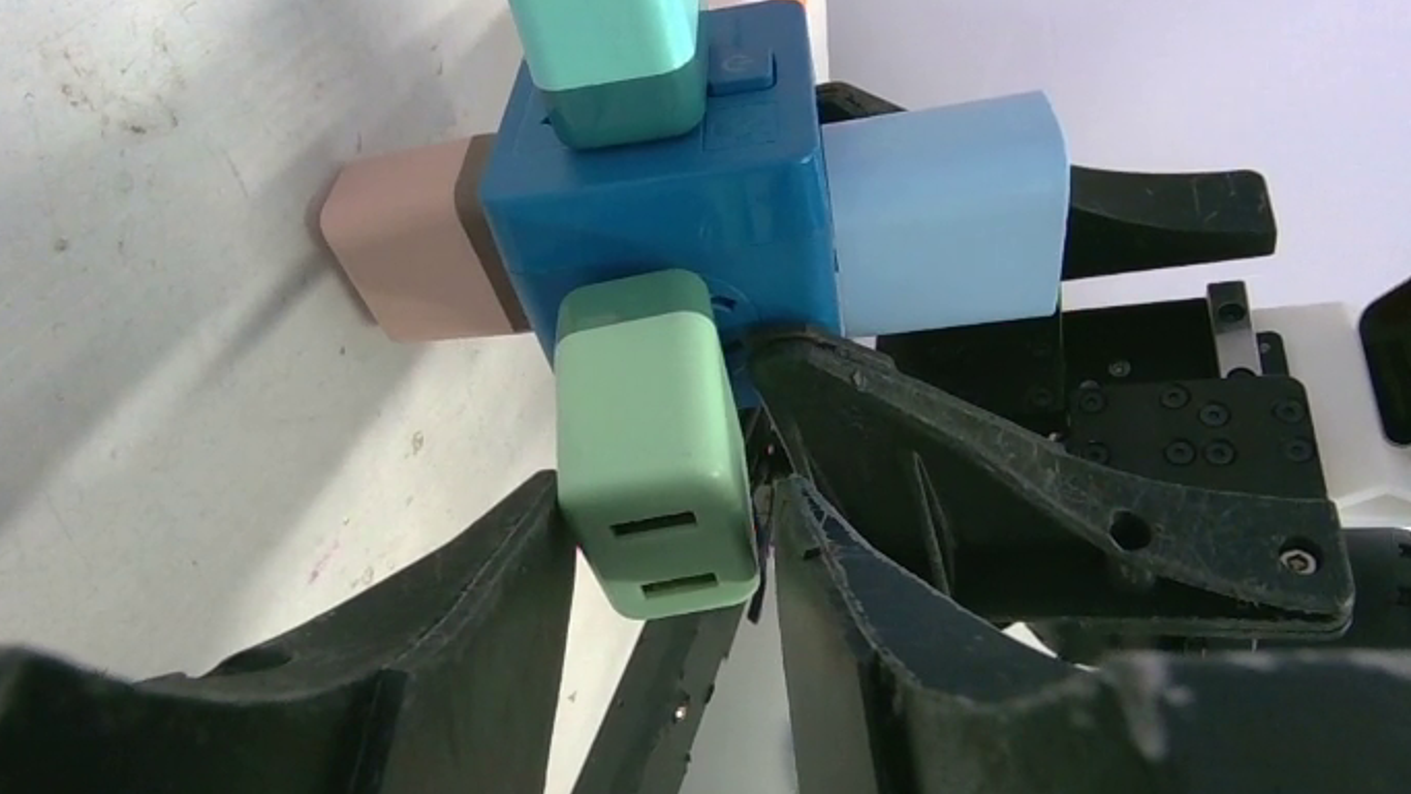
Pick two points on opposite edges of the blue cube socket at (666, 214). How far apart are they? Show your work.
Real span ≈ 5.7 cm
Edge pixels: (493, 237), (827, 194)
Span in the image = √((827 − 493)² + (237 − 194)²) = 337 px
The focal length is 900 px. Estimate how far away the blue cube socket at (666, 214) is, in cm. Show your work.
Distance = focal length × real span ÷ span in the image = 900 × 5.7 ÷ 337 = 15.2 cm
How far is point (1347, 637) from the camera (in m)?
0.230
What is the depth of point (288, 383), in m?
0.191
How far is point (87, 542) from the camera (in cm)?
15.2
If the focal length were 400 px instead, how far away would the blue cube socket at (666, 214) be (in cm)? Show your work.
Distance = focal length × real span ÷ span in the image = 400 × 5.7 ÷ 337 = 6.8 cm
